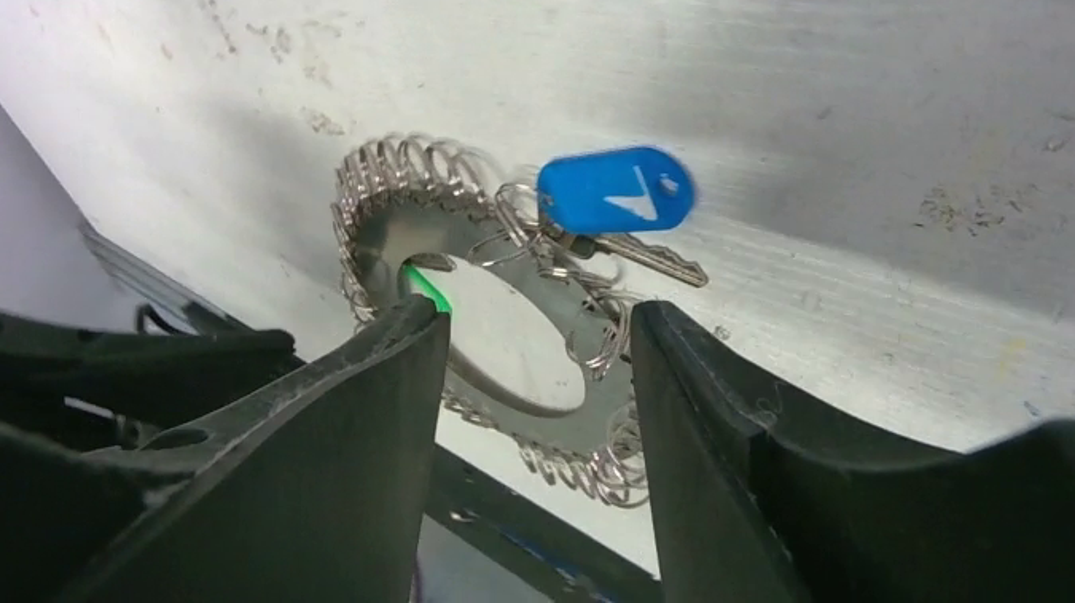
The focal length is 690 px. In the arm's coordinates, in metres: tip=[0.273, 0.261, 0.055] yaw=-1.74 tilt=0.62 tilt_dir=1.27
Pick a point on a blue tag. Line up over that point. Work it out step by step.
Blue tag: at (621, 190)
Where the gripper would land: (635, 192)
Offset right in the picture ~ -0.004 m
Offset up in the picture ~ -0.001 m
Picture right, in the arm's axes = (cos(yaw), sin(yaw)) = (cos(-1.74), sin(-1.74)) = (-0.168, -0.986)
Picture up, in the arm's axes = (-sin(yaw), cos(yaw)) = (0.986, -0.168)
Move = offset right * picture right + offset up * picture up = -0.004 * (-0.168, -0.986) + (-0.001) * (0.986, -0.168) = (0.000, 0.004) m
Target = tip + move = (0.273, 0.261) + (0.000, 0.004) = (0.273, 0.265) m
Distance to move = sqrt(0.000**2 + 0.004**2) = 0.004 m
Already lined up (within 0.02 m)? 0.004 < 0.02, so yes
